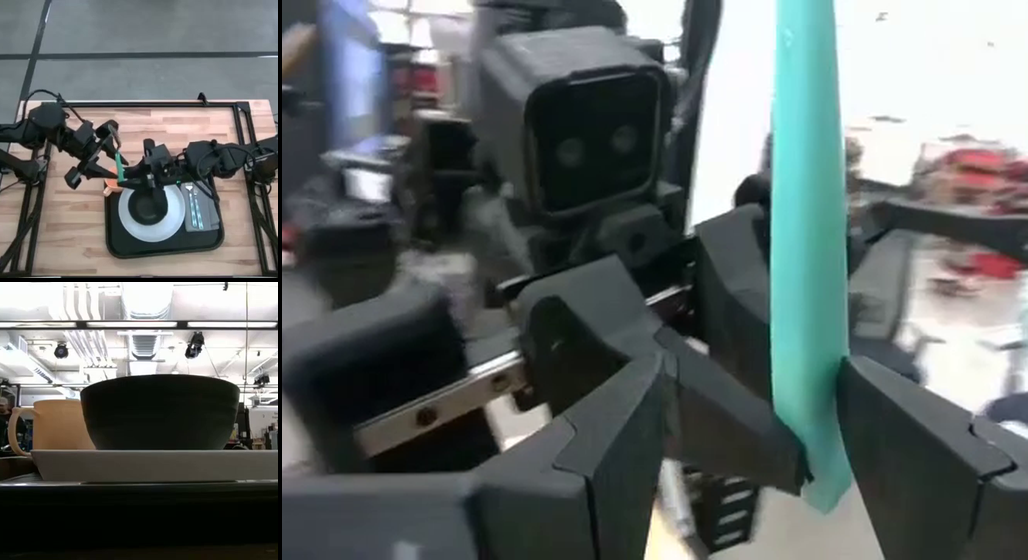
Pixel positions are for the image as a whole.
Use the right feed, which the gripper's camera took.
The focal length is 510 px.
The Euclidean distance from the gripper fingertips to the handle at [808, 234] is 0.03 m.
